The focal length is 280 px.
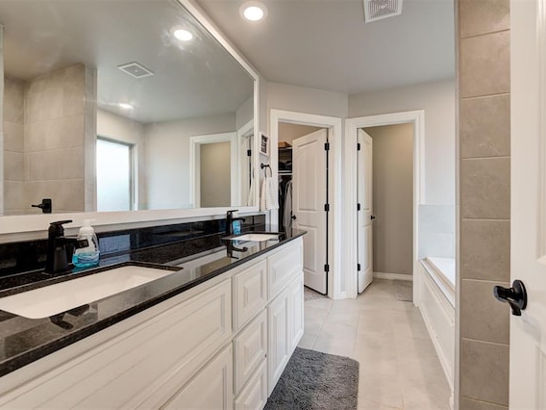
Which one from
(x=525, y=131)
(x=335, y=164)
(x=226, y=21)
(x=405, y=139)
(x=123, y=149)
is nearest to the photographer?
(x=525, y=131)

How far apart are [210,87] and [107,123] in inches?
37.6

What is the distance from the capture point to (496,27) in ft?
4.14

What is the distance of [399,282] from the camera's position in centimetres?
405

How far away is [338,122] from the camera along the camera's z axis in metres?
3.36

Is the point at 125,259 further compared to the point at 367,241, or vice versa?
the point at 367,241

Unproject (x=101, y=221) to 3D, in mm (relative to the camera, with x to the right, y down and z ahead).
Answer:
(-743, 72, 1202)

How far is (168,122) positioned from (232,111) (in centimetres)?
74

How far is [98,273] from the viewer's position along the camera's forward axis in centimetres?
99

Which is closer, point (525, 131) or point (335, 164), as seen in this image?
point (525, 131)

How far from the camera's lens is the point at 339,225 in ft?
11.1

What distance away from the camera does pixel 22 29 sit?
3.06ft

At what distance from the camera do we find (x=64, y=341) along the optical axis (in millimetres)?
507

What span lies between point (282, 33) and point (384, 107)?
166 centimetres

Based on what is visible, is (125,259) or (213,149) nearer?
(125,259)

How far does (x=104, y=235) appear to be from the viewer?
1208mm

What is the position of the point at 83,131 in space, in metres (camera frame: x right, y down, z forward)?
(-0.78, -0.30, 1.14)

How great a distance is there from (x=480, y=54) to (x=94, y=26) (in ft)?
5.52

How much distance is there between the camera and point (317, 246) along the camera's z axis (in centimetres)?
350

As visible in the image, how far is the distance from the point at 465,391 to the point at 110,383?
1.53 metres

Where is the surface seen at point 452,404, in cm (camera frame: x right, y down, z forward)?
(101, 112, 161)

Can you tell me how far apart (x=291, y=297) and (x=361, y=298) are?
5.85 ft

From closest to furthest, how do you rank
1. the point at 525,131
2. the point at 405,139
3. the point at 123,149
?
1. the point at 525,131
2. the point at 123,149
3. the point at 405,139
